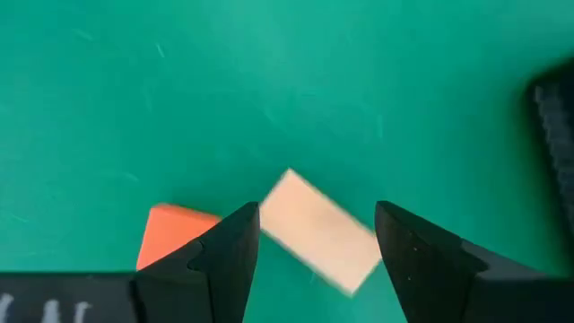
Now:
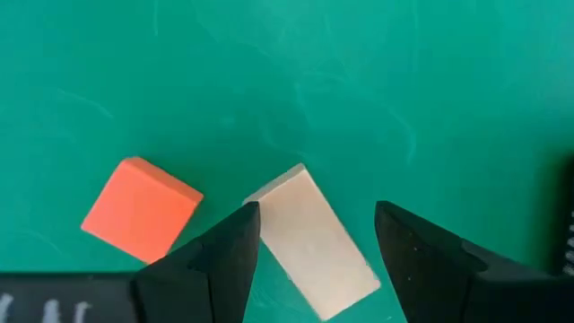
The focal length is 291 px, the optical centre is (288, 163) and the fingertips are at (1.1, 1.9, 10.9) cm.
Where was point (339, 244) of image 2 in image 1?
[342, 224]
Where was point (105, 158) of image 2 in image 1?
[140, 211]
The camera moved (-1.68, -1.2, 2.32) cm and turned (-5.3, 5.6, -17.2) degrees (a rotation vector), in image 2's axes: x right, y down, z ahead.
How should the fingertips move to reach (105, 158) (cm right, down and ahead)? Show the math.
Match in image 1: (140, 211)
Lens distortion: small
Corrected for the turn = (140, 211) rotated by (5.3, -5.6, 17.2) degrees = (99, 133)
Shift in y = 133 - 158 = -25 px
Pixels from centre = 133 - 163 = -30 px
Depth = (focal length * move down - pixels from centre * move ahead) / shift = (291 * (-1.2) - (-30) * 2.32) / (-25) = (-349.2 - (-69.6)) / (-25) = -279.6 / (-25) = 11.2 cm
Right of the camera = (x - centre x) * depth / focal length = (105 - 288) * 11.2 / 291 = -7.0 cm
Down from the camera = (y - centre y) * depth / focal length = (158 - 163) * 11.2 / 291 = -0.2 cm
From the fingertips = (right, down, depth) - fingertips = (-7.0, -0.2, 11.2) - (1.1, 1.9, 10.9) = (-8.1, -2.1, 0.3) cm
Between the fingers? no
